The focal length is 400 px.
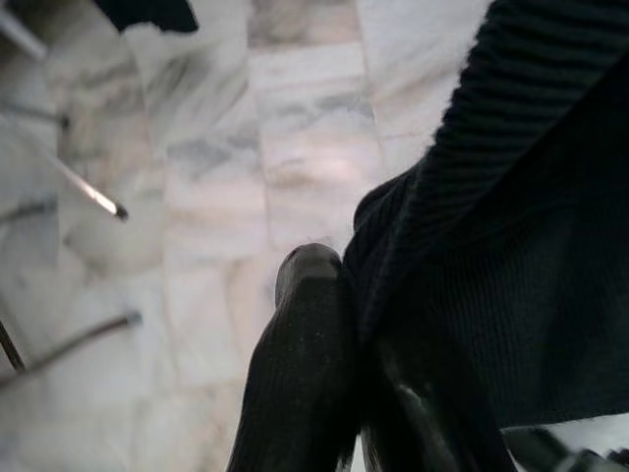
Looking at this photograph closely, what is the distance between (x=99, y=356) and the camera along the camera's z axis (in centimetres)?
83.8

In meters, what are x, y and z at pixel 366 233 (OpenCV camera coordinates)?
(0.009, -0.001, 0.070)

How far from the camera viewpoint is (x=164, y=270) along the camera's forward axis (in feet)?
2.813

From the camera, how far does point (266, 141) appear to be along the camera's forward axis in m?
0.887

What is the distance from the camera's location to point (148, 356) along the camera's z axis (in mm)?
812

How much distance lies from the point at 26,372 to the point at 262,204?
0.571m

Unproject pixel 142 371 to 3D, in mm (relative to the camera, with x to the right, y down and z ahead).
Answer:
(-353, 275, 806)

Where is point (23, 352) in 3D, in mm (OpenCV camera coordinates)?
(-657, 259, 885)

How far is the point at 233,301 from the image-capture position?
2.626 ft

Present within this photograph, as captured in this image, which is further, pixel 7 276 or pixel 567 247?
pixel 7 276

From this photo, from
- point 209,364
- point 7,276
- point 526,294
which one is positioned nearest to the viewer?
point 526,294

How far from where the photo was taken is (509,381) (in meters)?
0.092

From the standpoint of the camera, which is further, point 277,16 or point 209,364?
point 277,16

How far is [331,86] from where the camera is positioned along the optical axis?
88.4 centimetres

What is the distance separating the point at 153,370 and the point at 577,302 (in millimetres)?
852

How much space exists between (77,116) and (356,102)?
30.52 inches

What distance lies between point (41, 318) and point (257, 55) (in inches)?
31.39

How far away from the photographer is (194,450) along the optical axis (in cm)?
74.1

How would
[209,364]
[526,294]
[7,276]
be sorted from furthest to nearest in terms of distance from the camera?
1. [7,276]
2. [209,364]
3. [526,294]

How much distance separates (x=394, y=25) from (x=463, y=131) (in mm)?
967

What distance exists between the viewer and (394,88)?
33.17 inches

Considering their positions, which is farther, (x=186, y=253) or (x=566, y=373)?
(x=186, y=253)

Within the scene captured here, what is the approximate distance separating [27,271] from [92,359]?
30.5 cm
